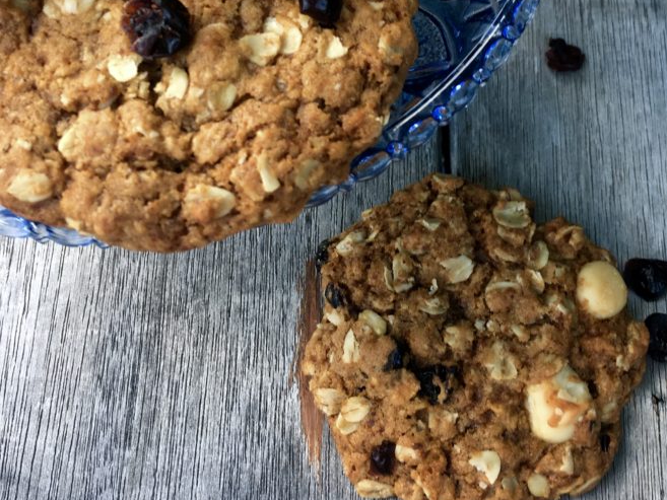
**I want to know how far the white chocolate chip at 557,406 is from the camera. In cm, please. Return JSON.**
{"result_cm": 32.0}

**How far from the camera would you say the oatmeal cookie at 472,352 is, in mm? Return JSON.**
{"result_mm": 324}

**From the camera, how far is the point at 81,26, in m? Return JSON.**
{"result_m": 0.266}

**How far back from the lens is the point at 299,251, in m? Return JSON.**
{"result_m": 0.349}

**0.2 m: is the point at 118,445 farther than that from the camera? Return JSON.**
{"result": true}

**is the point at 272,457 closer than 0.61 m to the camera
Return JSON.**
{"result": true}

